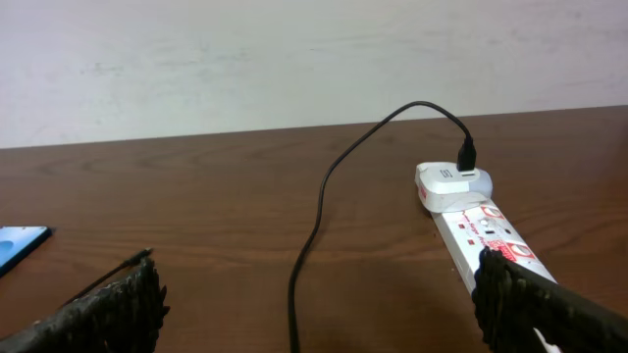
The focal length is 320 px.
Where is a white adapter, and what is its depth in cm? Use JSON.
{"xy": [454, 190], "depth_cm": 32.4}
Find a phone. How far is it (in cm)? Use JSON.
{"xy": [21, 238], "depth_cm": 38.5}
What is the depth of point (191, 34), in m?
0.540
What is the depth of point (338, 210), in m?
0.394
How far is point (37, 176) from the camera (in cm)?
55.9
